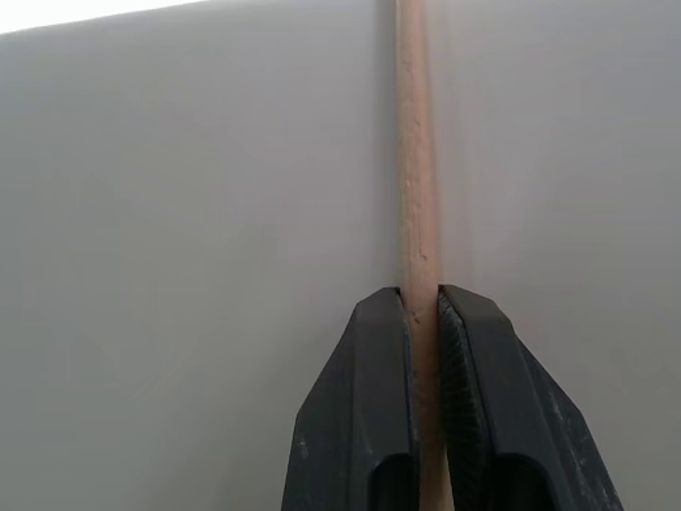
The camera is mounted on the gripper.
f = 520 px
### When you look at this photo, can you tell me which of the two, the surface at (597,235) or the surface at (386,305), is positioned farther away from the camera that took it?
surface at (597,235)

### I want to know how far the chopstick at pixel (413,144) is from the camera. Give it in cm. Number only.
11.0

### nearer the camera? the surface at (156,21) or the surface at (382,221)
surface at (382,221)

### how far apart the chopstick at pixel (413,144) and the surface at (597,235)
Give it in cm. Number only.
4.5

### I'm wondering how far the surface at (557,412) is from the surface at (156,21). Give it in cm. Number only.
14.5

### Give the 3D distance separating the surface at (386,305) and the surface at (582,461). Give it in cm. Number only.
3.4

